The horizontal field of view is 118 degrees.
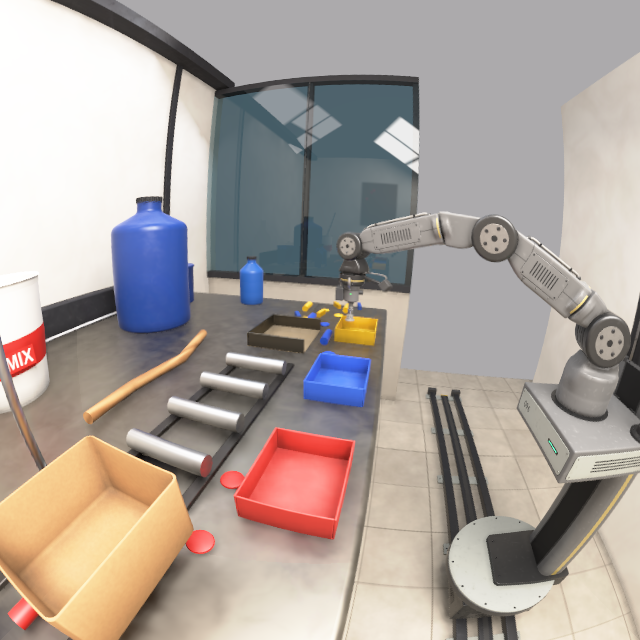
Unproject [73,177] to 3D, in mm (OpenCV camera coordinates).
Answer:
(-1118, -646, 987)

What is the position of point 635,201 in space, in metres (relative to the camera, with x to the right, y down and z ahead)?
(1.599, -0.601, 0.898)

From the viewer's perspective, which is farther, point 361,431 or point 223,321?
point 223,321

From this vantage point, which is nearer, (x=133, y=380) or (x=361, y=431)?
(x=361, y=431)

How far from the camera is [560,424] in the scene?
465 mm

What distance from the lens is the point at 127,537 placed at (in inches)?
6.60

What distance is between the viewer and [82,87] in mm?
841

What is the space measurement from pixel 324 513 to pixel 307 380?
332 millimetres

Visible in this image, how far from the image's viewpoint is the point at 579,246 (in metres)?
1.501

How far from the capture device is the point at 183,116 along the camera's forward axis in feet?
5.323

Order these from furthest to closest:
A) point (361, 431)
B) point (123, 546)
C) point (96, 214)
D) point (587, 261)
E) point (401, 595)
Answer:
point (587, 261), point (96, 214), point (401, 595), point (361, 431), point (123, 546)

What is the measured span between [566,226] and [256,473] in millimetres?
2407

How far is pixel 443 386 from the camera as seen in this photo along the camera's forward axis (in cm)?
247.2

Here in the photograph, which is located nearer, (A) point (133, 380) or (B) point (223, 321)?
(A) point (133, 380)

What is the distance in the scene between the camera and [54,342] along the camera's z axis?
819 millimetres

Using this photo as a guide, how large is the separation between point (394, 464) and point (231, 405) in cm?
130.5

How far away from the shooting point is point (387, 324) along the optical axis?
2.106 metres

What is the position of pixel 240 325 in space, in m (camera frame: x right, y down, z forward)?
(-0.292, 0.020, 1.114)

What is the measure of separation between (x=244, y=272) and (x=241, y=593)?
125.9 cm

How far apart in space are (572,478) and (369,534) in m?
1.005

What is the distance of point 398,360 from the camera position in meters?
2.159

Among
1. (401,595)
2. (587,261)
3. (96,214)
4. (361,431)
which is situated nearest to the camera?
(361,431)

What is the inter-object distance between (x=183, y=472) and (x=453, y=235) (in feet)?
2.210
